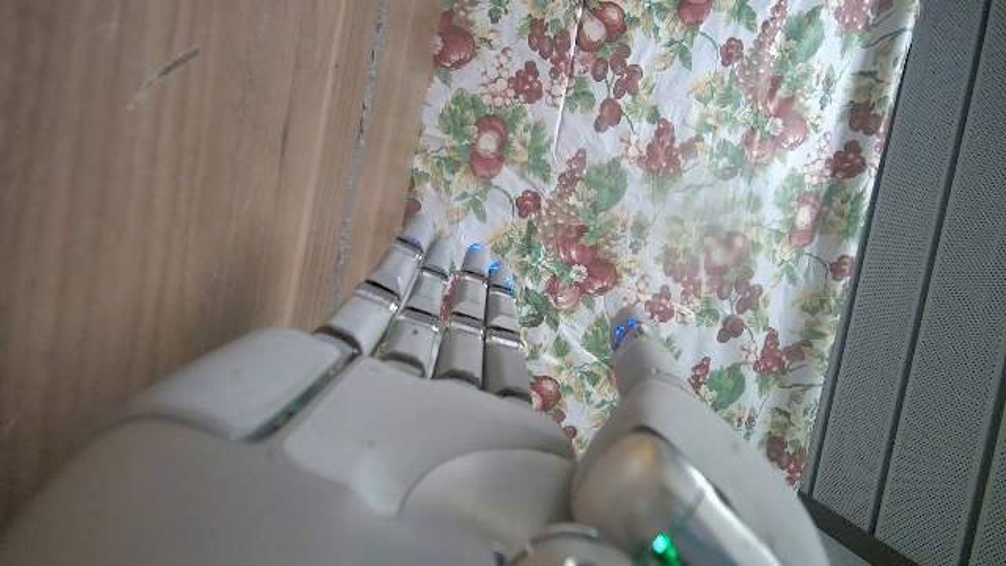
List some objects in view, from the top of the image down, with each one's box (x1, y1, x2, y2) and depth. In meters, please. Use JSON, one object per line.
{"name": "floral fabric cloth", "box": [407, 0, 916, 484], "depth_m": 0.614}
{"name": "gray perforated metal panel", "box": [813, 2, 982, 530], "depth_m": 1.155}

